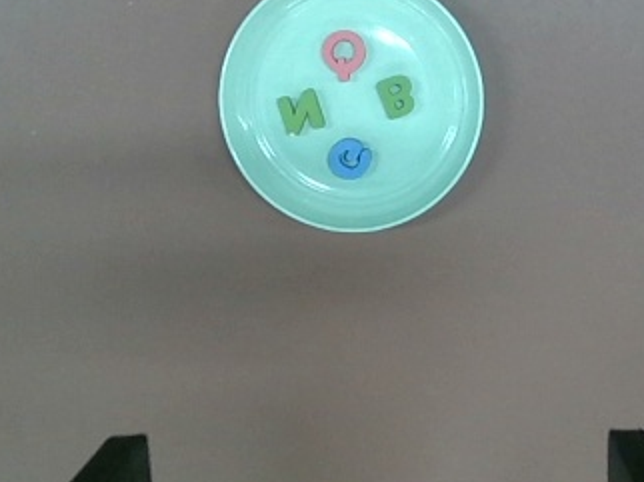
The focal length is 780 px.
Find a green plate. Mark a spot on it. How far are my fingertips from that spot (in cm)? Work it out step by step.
Where the fingertips would meet: pixel (379, 445), depth: about 16.4 cm
Green plate: pixel (259, 65), depth: about 59.2 cm
Ahead = object depth - fingertip depth = 59.2 - 16.4 = 42.8 cm
Right of the fingertips: about -12.0 cm
Down from the fingertips: about -13.5 cm
Straight-line distance = sqrt(ahead^2 + right^2 + down^2) = sqrt(42.8^2 + (-12.0)^2 + (-13.5)^2) = 46.5 cm
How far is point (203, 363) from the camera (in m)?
0.642
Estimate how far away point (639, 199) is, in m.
0.610
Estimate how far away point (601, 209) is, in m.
0.612
